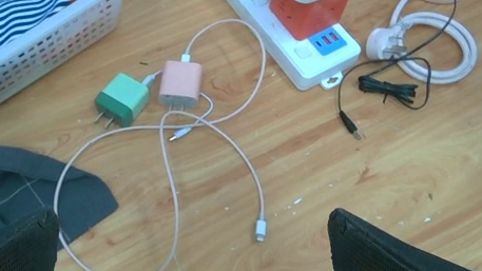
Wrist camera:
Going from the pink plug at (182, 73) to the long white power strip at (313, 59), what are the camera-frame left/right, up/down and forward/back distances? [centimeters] right 14.0 cm / up 1.6 cm / forward 0.5 cm
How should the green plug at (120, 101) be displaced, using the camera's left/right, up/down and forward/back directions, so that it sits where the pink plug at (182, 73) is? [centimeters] right 6.4 cm / up 3.1 cm / forward 1.3 cm
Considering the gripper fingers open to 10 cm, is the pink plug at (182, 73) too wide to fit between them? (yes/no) no
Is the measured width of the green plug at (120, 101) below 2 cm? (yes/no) no
